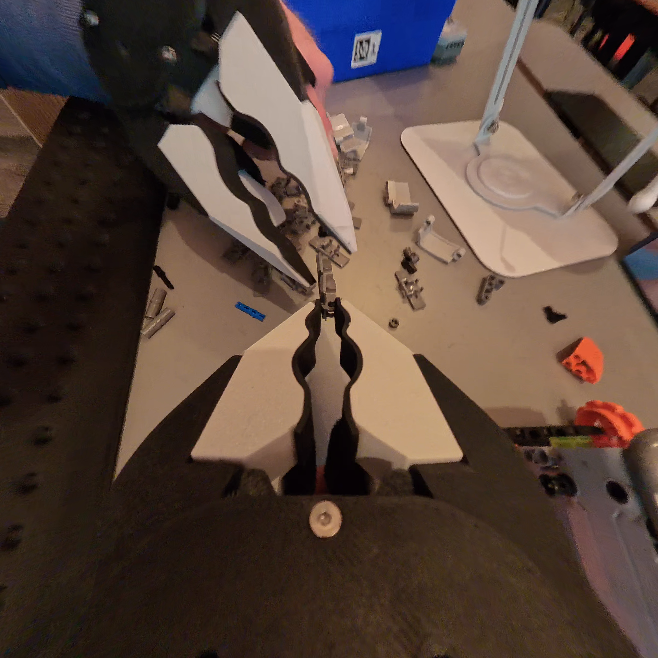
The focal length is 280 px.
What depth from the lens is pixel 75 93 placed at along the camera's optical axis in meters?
0.248

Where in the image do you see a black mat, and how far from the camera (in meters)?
(71,284), 0.181 meters

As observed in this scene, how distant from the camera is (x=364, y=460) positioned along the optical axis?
7.3 cm

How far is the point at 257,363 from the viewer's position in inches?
3.56

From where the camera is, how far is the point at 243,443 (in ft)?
0.217

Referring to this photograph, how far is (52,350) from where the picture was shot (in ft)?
0.531

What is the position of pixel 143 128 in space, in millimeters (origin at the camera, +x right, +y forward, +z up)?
(-93, 139, 101)

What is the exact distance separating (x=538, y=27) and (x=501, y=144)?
46.0cm

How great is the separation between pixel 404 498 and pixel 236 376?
57 mm

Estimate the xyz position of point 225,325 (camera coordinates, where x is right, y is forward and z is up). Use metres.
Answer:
(-0.076, 0.202, 0.002)

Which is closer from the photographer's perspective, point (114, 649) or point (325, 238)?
point (114, 649)

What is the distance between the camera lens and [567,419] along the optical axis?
199 mm

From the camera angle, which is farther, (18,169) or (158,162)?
(18,169)

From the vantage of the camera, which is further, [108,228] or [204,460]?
[108,228]

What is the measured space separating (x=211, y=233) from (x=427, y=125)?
11.97 inches

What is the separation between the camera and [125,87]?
0.131 meters

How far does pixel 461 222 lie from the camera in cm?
27.2

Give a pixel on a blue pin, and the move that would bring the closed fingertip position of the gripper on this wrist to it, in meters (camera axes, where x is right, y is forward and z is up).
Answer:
(251, 310), offset (-0.058, 0.052, -0.001)

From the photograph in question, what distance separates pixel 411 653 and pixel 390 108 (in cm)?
46.0
